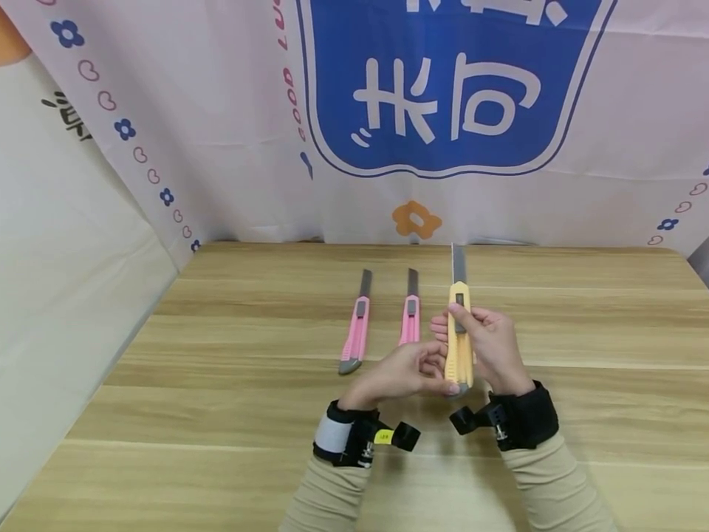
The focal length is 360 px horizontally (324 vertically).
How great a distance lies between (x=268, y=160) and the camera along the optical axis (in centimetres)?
64.0

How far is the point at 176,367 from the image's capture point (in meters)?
0.59

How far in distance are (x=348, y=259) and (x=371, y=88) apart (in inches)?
13.86

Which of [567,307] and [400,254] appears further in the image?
[400,254]

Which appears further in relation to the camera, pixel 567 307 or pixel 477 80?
pixel 567 307

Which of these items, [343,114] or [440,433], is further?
[343,114]

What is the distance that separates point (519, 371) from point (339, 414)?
0.20 meters

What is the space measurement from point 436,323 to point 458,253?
4.09 inches

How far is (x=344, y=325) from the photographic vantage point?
60.7cm

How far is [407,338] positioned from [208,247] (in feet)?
1.61

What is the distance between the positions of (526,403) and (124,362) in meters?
0.60

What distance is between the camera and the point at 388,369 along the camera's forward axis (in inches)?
15.59

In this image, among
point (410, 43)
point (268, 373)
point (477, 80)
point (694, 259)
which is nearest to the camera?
point (410, 43)

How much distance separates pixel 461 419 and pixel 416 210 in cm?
42.1

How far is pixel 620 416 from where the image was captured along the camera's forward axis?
436mm

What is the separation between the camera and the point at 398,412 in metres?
0.49

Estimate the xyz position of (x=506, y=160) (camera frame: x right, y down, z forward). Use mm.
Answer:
(250, -194, 555)

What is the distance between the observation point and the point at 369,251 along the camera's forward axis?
74.1cm

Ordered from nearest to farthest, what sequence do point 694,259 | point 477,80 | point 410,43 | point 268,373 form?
point 410,43 → point 477,80 → point 268,373 → point 694,259

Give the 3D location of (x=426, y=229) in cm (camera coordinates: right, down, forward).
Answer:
(14.4, -8.2, 69.6)

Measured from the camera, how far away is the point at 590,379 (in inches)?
18.80

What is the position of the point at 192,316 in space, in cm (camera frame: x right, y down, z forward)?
(-27.8, 9.8, 67.1)

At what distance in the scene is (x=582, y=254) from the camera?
0.66 metres
